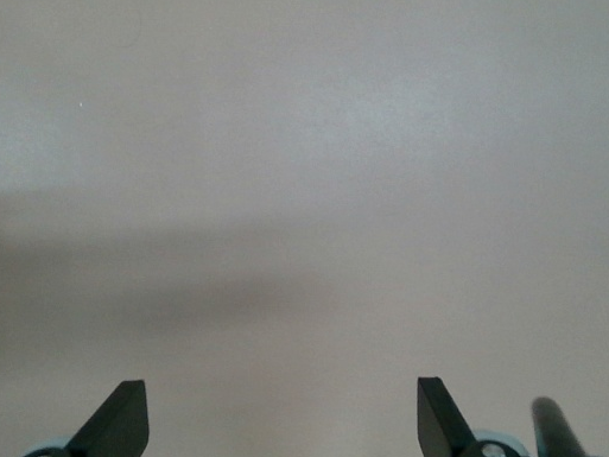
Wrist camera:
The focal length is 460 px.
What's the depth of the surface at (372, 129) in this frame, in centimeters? Approx. 59.6 centimeters.
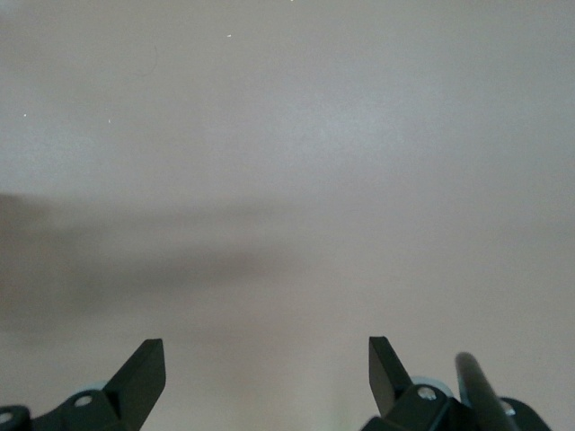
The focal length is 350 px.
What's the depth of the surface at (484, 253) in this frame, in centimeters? Approx. 60.0 centimeters.
